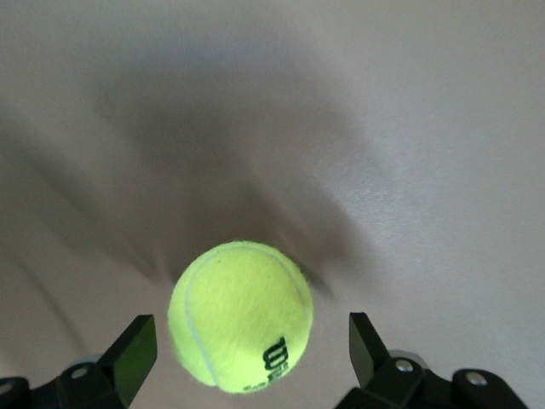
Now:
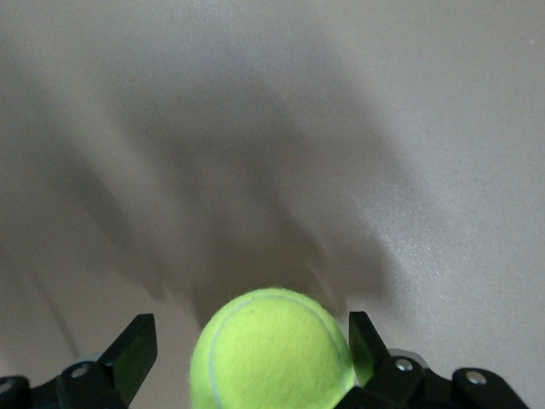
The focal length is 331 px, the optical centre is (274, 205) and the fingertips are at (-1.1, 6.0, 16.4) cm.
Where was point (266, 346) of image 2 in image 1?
[235, 287]
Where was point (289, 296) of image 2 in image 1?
[251, 245]
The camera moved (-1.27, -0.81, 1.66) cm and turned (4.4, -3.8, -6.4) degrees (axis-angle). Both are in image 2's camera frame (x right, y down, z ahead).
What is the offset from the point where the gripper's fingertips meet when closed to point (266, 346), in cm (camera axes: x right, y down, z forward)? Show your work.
In image 1: (235, 287)
Lens distortion: small
With the camera's turn undone = (235, 287) rotated by (-4.4, 3.8, 6.4) degrees = (246, 310)
Disparity in y = 310 - 346 = -36 px
Pixels from centre = 310 - 205 = 105 px
Depth = (focal length * move down - pixels from centre * move ahead) / disparity = (331 * (-0.81) - 105 * 1.66) / (-36) = (-268.11 - 174.3) / (-36) = -442.41 / (-36) = 12.3 cm
Right of the camera = (x - centre x) * depth / focal length = (266 - 274) * 12.3 / 331 = -0.3 cm
Down from the camera = (y - centre y) * depth / focal length = (346 - 205) * 12.3 / 331 = 5.2 cm
Offset = (right, down, depth) - fingertips = (-0.3, 5.2, 12.3) - (-1.1, 6.0, 16.4) = (0.8, -0.8, -4.1) cm
Between the fingers? maybe
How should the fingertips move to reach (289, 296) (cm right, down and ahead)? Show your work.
In image 1: (251, 245)
Lens distortion: small
With the camera's turn undone = (251, 245) rotated by (-4.4, 3.8, 6.4) degrees = (267, 269)
Disparity in y = 269 - 296 = -27 px
Pixels from centre = 269 - 205 = 64 px
Depth = (focal length * move down - pixels from centre * move ahead) / disparity = (331 * (-0.81) - 64 * 1.66) / (-27) = (-268.11 - 106.24) / (-27) = -374.35 / (-27) = 13.9 cm
Right of the camera = (x - centre x) * depth / focal length = (289 - 274) * 13.9 / 331 = 0.6 cm
Down from the camera = (y - centre y) * depth / focal length = (296 - 205) * 13.9 / 331 = 3.8 cm
Offset = (right, down, depth) - fingertips = (0.6, 3.8, 13.9) - (-1.1, 6.0, 16.4) = (1.7, -2.2, -2.5) cm
Between the fingers? no
